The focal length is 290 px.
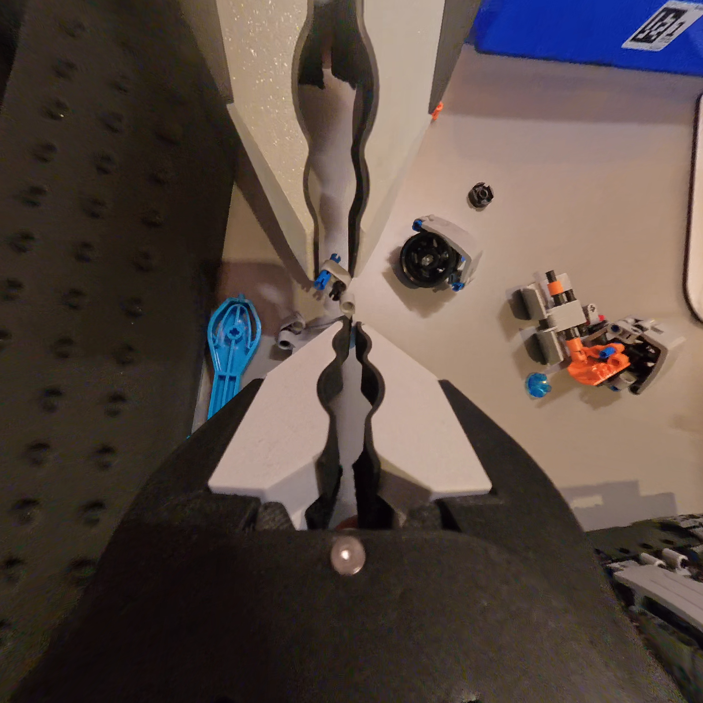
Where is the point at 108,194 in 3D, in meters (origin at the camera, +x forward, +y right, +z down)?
(0.136, -0.112, -0.072)

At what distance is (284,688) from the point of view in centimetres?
3.7

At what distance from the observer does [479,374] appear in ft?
0.622

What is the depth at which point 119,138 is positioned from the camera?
13.9 cm

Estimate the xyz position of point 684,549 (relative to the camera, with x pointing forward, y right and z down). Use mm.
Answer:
(162, 184, 109)

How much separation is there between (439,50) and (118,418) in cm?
18.1

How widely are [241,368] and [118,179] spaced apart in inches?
4.07

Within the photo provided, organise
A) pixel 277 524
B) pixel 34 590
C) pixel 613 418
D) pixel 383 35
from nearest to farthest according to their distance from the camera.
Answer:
1. pixel 277 524
2. pixel 383 35
3. pixel 34 590
4. pixel 613 418

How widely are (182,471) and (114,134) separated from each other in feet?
0.544

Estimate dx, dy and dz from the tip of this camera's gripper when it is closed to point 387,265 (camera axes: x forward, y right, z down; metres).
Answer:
(0.032, 0.022, -0.039)

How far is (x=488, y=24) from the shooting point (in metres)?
0.198

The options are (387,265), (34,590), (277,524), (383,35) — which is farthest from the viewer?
(387,265)

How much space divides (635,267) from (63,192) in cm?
36.1

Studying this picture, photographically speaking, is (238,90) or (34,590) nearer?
(238,90)

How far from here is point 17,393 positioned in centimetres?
12.0

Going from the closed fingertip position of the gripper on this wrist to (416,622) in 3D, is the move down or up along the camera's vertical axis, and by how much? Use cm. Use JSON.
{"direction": "down", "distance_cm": 5.4}

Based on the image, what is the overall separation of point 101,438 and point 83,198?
107 millimetres

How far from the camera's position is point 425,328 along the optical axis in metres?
0.185

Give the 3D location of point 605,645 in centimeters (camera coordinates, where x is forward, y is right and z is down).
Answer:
(4.3, 3.7, 4.2)

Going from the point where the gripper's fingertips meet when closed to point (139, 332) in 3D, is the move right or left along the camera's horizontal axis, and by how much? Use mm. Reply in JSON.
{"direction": "left", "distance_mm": 96}

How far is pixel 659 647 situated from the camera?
0.414 feet

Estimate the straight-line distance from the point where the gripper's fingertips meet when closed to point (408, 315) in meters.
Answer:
0.048

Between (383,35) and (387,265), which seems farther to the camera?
(387,265)

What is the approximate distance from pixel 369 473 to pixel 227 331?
0.109 metres

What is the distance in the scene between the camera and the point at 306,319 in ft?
0.558

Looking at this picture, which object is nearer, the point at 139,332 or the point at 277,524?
the point at 277,524

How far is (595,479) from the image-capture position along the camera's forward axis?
0.199 meters
